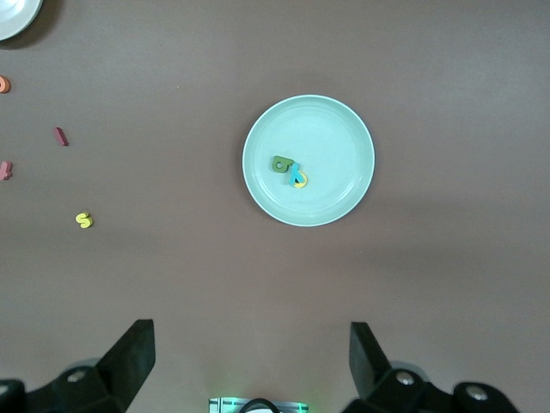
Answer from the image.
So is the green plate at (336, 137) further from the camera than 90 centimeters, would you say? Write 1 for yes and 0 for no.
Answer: 0
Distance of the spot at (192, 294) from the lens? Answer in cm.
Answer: 59.4
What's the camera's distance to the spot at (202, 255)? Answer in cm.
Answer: 57.3
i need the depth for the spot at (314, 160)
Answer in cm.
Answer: 52.1
